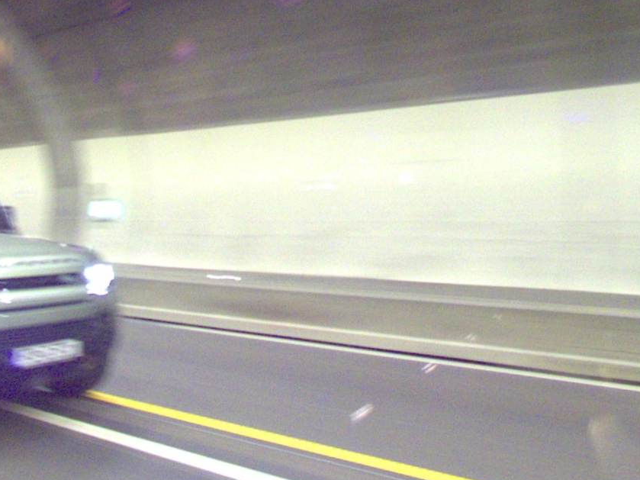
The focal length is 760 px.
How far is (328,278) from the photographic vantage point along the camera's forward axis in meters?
14.4

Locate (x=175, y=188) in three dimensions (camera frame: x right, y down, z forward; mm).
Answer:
(-3239, -1134, 16803)

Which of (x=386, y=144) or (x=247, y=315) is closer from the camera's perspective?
(x=247, y=315)

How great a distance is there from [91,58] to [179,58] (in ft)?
8.20

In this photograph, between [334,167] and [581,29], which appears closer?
[581,29]

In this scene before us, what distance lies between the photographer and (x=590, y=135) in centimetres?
1195

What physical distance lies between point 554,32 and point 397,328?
6.08 metres

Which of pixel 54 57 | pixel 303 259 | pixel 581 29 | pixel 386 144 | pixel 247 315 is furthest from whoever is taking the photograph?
pixel 54 57

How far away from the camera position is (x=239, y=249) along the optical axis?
15675mm

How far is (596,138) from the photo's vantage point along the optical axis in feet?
39.0

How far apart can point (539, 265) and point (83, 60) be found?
34.3ft

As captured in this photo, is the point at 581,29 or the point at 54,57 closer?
the point at 581,29

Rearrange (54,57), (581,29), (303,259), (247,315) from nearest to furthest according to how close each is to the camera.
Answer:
(247,315) < (581,29) < (303,259) < (54,57)

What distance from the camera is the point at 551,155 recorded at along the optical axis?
1227cm

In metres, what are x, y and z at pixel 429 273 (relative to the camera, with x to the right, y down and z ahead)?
(1.81, 0.54, 13.24)

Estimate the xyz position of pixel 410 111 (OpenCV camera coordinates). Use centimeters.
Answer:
(152, -216, 1331)

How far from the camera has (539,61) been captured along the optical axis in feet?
38.9

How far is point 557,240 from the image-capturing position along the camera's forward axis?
483 inches

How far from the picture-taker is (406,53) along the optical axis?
12.8 meters

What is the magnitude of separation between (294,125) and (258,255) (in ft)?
8.69

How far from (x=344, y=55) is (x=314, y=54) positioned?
0.61 metres

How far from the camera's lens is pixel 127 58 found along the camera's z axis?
1580 cm

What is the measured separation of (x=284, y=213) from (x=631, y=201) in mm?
6215
